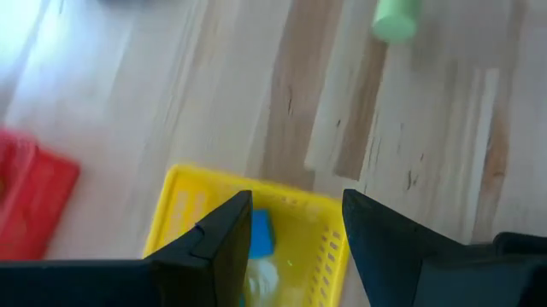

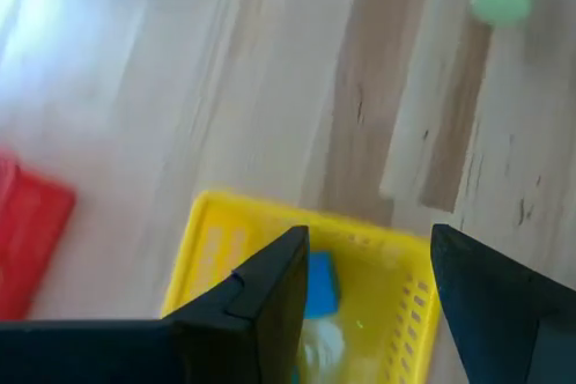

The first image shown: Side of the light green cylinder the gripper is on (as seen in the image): left
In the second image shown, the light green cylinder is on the right.
